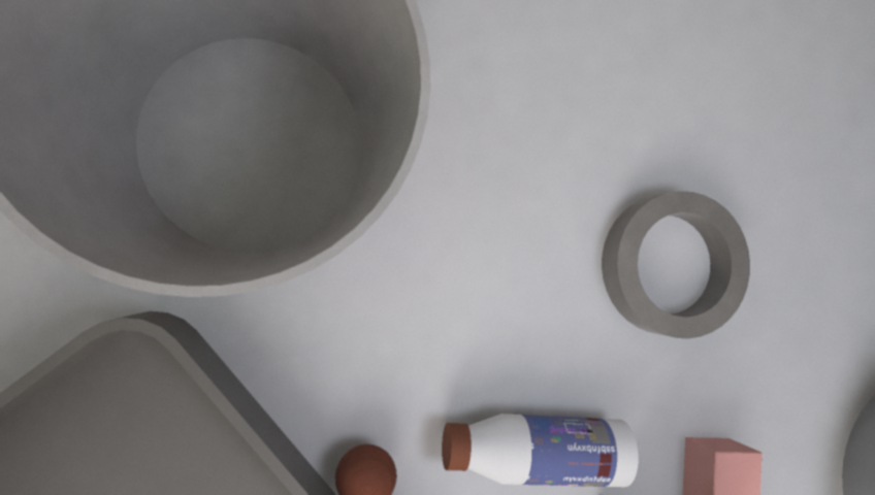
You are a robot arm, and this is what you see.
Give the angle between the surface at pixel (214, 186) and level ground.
0 degrees
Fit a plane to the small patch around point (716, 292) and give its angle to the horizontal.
90 degrees
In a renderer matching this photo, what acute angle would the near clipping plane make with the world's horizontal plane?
11 degrees
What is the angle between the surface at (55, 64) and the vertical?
7 degrees
